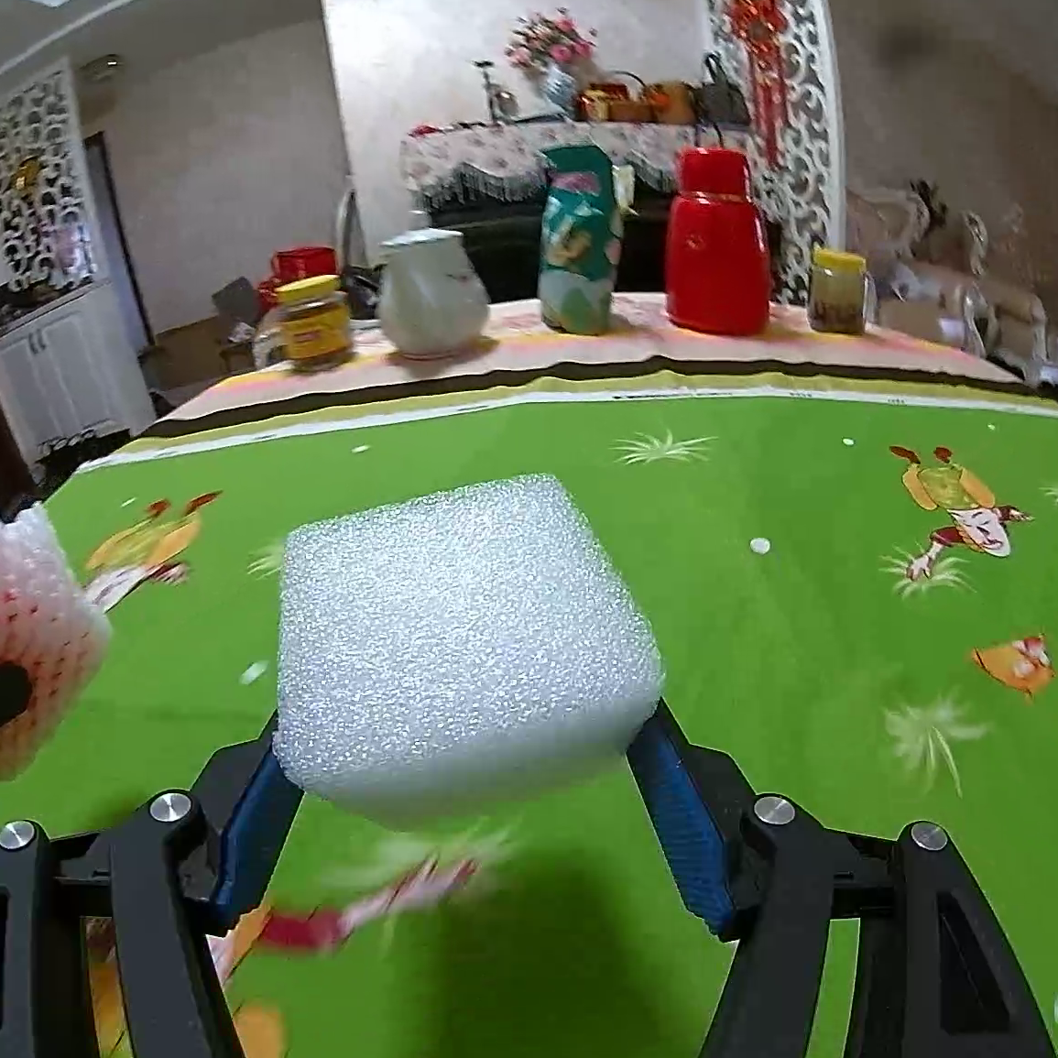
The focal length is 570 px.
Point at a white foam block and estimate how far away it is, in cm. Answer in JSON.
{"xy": [469, 656], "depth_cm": 9.4}
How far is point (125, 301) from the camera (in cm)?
317.4
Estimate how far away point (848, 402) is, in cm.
42.2
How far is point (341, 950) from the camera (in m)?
0.151
